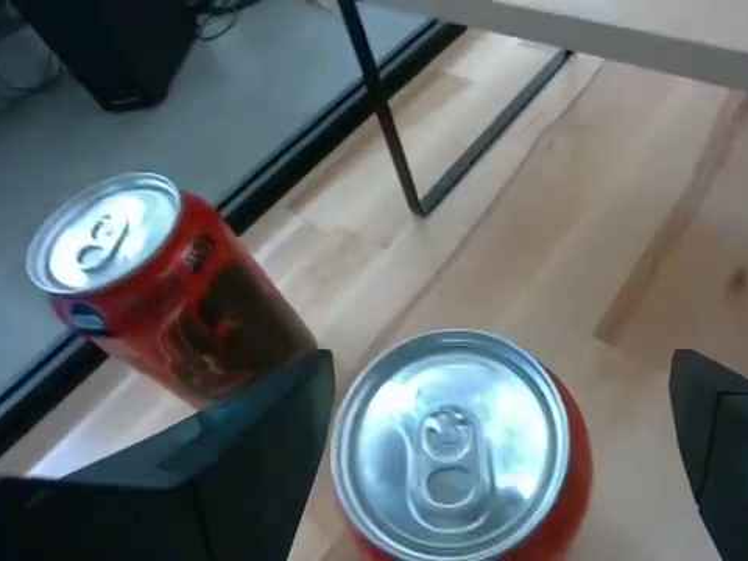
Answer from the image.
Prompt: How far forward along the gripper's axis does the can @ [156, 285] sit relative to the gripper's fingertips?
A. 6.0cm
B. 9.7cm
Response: A

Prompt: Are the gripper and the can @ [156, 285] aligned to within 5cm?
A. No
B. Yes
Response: A

